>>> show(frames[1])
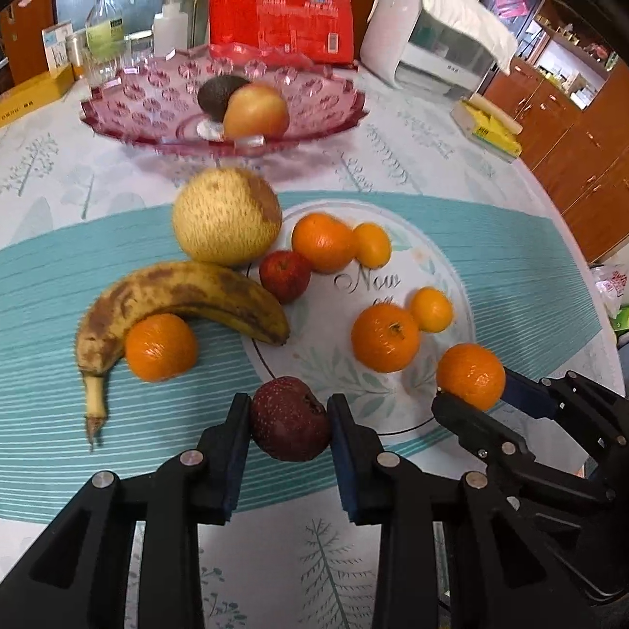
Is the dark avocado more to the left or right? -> Left
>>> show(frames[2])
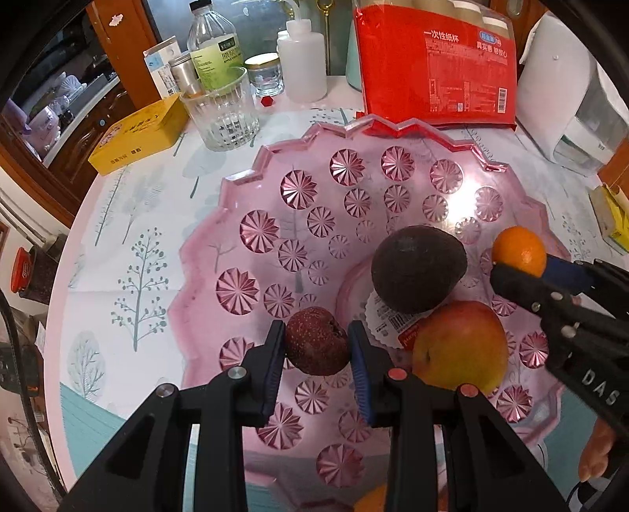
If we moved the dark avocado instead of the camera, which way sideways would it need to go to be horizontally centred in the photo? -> Left
